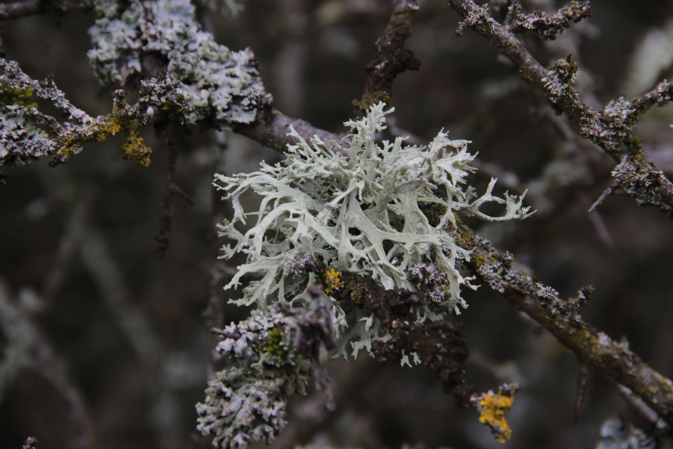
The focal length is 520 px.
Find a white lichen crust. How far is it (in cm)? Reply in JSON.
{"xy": [357, 211], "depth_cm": 10.3}
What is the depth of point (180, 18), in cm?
12.3
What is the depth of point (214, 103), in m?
0.116
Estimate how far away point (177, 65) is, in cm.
11.6
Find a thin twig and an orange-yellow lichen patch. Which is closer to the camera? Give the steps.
Thin twig: pixel (169, 196), depth ~ 12.2 cm
Orange-yellow lichen patch: pixel (496, 412), depth ~ 9.1 cm
Comparison: 9.1 < 12.2
Closer: orange-yellow lichen patch
